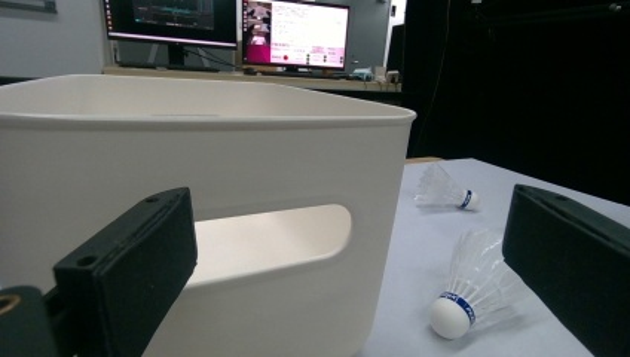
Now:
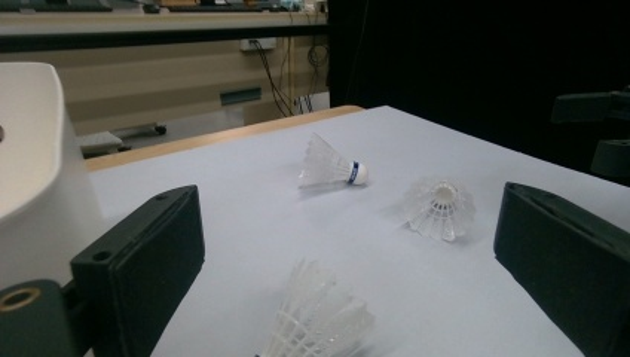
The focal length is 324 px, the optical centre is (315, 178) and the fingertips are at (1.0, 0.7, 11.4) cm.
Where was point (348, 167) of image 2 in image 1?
[462, 193]
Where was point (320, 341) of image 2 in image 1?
[489, 295]
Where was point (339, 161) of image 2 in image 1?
[453, 188]
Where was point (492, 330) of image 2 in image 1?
out of view
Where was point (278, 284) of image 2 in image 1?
[427, 266]
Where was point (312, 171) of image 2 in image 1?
[429, 194]
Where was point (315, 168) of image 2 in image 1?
[432, 192]
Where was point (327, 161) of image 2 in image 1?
[444, 186]
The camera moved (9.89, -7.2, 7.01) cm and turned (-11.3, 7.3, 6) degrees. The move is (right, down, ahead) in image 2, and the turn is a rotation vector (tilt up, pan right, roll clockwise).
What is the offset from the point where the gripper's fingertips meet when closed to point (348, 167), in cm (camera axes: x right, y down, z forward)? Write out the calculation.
In image 1: (462, 193)
Lens distortion: small
With the camera's turn undone = (462, 193) rotated by (11.3, -7.3, -6) degrees = (414, 117)
Shift in x = 414 − 348 = 66 px
Pixels from centre = 414 − 315 = 99 px
Depth = (focal length × move right − pixels from centre × move ahead) ÷ shift = (324 × 9.89 − 99 × 7.01) ÷ 66 = (3204.36 − 693.99) ÷ 66 = 2510.37 ÷ 66 = 38.0 cm
Right of the camera = (x − centre x) × depth ÷ focal length = (348 − 315) × 38.0 ÷ 324 = 3.9 cm
Down from the camera = (y − centre y) × depth ÷ focal length = (167 − 178) × 38.0 ÷ 324 = -1.3 cm
From the fingertips = (right, down, depth) − fingertips = (3.9, -1.3, 38.0) − (1.0, 0.7, 11.4) = (2.9, -2.0, 26.6) cm
If I closed now, would that point be between the fingertips? no
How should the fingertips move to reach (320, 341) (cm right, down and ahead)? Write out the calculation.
In image 1: (489, 295)
Lens distortion: small
With the camera's turn undone = (489, 295) rotated by (11.3, -7.3, -6) degrees = (440, 208)
Shift in y = 208 − 341 = -133 px
Pixels from centre = 208 − 178 = 30 px
Depth = (focal length × move down − pixels from centre × move ahead) ÷ shift = (324 × (-7.2) − 30 × 7.01) ÷ (-133) = (-2332.8 − 210.3) ÷ (-133) = -2543.1 ÷ (-133) = 19.1 cm
Right of the camera = (x − centre x) × depth ÷ focal length = (320 − 315) × 19.1 ÷ 324 = 0.3 cm
Down from the camera = (y − centre y) × depth ÷ focal length = (341 − 178) × 19.1 ÷ 324 = 9.6 cm
From the fingertips = (right, down, depth) − fingertips = (0.3, 9.6, 19.1) − (1.0, 0.7, 11.4) = (-0.7, 8.9, 7.7) cm
If I closed now, would that point be between the fingertips? no
